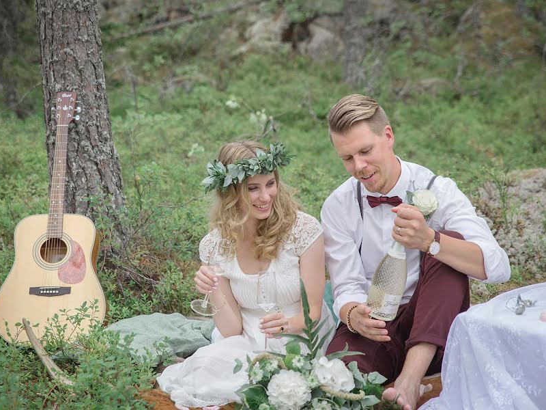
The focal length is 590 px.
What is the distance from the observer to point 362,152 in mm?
3459

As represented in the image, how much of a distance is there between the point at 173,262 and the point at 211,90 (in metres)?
6.15

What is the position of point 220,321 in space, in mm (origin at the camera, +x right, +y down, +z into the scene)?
(-326, 717, 3662)

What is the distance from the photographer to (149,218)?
5.12 meters

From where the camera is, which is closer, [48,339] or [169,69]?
[48,339]

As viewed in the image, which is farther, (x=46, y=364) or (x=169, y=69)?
(x=169, y=69)

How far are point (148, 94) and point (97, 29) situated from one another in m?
6.00

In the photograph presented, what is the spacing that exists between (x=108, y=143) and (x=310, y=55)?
8187mm

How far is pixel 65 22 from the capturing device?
15.3ft

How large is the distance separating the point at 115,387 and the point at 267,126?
6.32 meters

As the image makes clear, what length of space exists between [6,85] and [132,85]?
88.0 inches

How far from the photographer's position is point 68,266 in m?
4.38

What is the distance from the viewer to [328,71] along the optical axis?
37.9ft

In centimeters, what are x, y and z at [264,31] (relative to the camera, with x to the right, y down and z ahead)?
(-18, -372, 1278)

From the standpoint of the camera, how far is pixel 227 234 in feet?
12.2

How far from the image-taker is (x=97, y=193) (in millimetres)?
4865

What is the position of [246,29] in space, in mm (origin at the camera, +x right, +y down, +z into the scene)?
(-590, -3933, 13356)

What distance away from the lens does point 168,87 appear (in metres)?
11.2

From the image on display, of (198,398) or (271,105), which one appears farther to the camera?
(271,105)

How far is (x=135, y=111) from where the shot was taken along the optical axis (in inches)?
366

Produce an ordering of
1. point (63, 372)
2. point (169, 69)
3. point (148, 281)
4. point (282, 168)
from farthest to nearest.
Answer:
point (169, 69), point (282, 168), point (148, 281), point (63, 372)

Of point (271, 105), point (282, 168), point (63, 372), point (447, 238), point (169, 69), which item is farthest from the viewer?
point (169, 69)

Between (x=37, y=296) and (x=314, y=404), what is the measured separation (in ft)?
8.47
